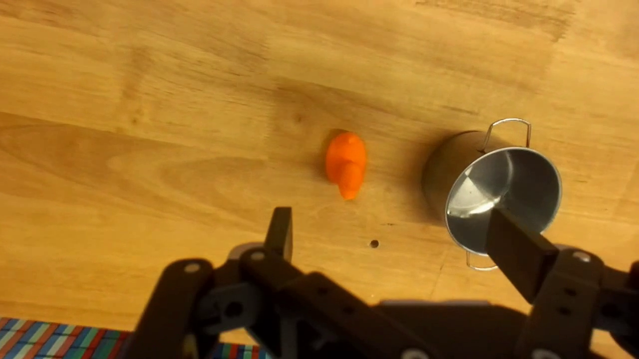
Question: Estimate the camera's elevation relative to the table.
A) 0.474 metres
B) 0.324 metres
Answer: B

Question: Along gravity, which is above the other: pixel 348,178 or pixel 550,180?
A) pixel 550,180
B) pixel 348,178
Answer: A

